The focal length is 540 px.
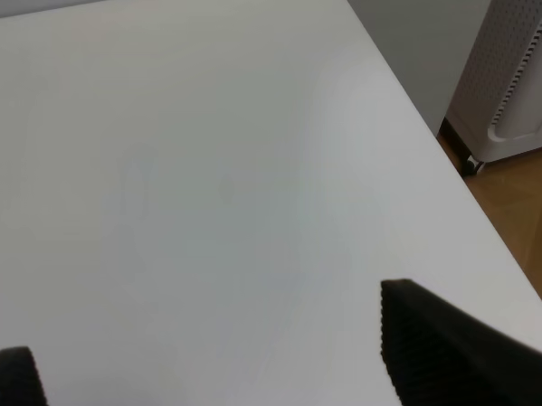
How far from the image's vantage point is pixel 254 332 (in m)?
0.32

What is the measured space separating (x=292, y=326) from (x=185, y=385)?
6.8 cm

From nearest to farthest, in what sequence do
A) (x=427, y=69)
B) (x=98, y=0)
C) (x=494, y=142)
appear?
(x=98, y=0)
(x=427, y=69)
(x=494, y=142)

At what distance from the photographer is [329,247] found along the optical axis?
0.35 metres

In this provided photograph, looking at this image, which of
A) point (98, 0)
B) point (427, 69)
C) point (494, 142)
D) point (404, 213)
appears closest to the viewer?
point (404, 213)

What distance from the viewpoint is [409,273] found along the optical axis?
0.33 m

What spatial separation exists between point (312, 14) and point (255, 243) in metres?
0.26

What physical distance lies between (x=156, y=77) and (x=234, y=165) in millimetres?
127

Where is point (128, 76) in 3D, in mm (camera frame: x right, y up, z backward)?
(-121, 108, -469)

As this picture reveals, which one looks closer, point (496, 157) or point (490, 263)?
point (490, 263)

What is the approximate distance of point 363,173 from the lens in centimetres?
38.7

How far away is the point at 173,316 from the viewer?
12.75 inches

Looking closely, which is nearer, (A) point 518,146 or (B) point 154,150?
(B) point 154,150

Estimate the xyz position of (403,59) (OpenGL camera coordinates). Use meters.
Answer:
(0.186, 0.203, -0.773)

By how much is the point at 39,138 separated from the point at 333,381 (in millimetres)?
290

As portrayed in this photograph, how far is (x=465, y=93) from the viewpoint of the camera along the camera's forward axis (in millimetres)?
1265

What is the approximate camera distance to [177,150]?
0.41 metres

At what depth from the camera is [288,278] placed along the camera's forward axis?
336mm

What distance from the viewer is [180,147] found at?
0.41 meters

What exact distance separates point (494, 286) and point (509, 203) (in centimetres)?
108.7

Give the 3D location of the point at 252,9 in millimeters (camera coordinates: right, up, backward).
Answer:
(-17, 185, -523)

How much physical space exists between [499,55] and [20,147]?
970 mm
